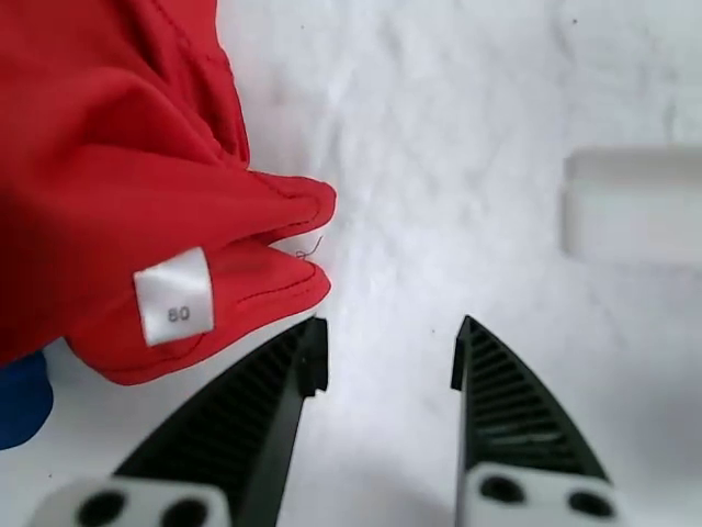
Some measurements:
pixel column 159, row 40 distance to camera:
0.147 m
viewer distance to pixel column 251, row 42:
0.168 m
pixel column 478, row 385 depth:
0.104 m
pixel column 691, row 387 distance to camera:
0.204 m
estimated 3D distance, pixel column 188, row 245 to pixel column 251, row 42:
0.093 m
